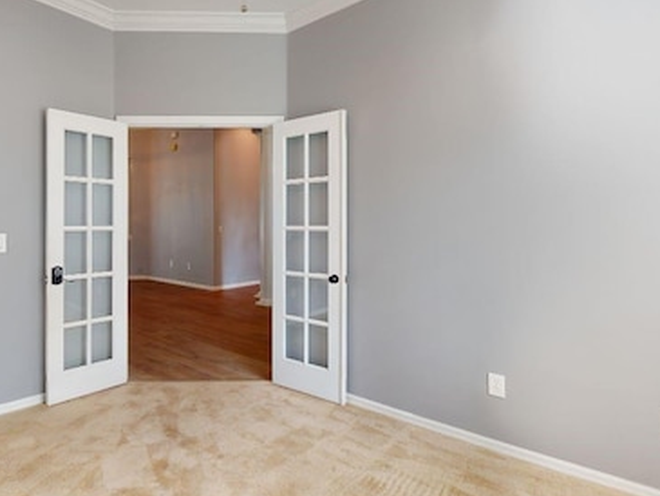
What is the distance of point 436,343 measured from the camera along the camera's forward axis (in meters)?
3.01

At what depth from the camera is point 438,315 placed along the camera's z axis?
3.00 metres

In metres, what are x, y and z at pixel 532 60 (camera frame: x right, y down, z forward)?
(1.02, -0.99, 2.69)

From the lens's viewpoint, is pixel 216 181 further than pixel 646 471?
Yes

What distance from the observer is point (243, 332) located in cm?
530

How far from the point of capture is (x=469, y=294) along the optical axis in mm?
2894

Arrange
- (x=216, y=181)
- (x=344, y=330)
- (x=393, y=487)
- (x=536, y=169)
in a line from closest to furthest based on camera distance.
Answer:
(x=393, y=487) < (x=536, y=169) < (x=344, y=330) < (x=216, y=181)

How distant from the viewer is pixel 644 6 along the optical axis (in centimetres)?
245

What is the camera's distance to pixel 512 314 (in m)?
2.77

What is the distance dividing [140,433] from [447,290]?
210 centimetres

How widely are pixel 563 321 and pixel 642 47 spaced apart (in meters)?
1.33

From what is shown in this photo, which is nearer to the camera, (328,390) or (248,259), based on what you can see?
(328,390)

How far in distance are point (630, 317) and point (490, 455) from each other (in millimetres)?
1008

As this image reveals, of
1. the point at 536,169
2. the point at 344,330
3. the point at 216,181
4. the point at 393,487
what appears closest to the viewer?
the point at 393,487

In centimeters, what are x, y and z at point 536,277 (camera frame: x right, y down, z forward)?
(106, 17, 269)

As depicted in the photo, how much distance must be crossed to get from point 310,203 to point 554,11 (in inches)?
70.0

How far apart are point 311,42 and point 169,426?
9.73ft

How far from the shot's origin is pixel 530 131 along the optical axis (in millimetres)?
2687

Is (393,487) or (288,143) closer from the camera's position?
(393,487)

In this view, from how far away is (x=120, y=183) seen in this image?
131 inches

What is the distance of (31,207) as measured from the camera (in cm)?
283

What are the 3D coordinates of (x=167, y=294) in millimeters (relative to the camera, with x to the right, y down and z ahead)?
(-2997, 846, 7739)

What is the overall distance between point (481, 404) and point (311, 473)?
3.66 feet
